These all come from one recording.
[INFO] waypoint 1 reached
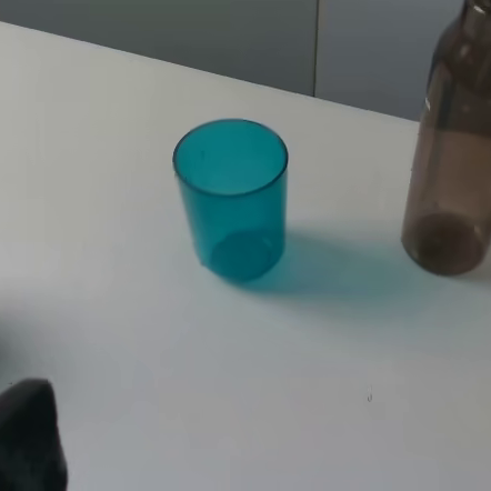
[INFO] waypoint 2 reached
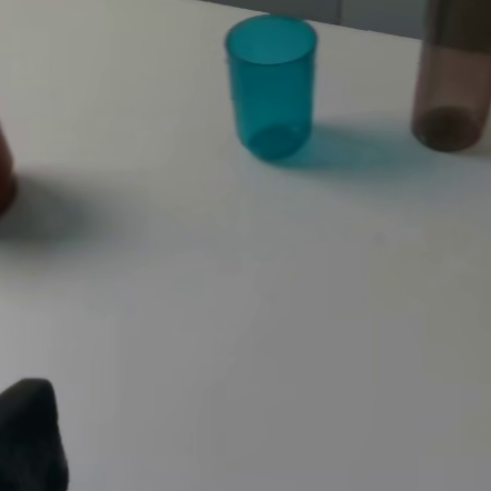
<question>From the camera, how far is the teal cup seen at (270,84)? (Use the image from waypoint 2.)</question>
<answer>It's 16.0 inches away.</answer>
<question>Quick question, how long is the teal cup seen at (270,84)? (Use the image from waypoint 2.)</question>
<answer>About 3.6 inches.</answer>
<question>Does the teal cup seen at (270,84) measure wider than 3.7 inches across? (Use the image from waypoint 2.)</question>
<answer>No</answer>
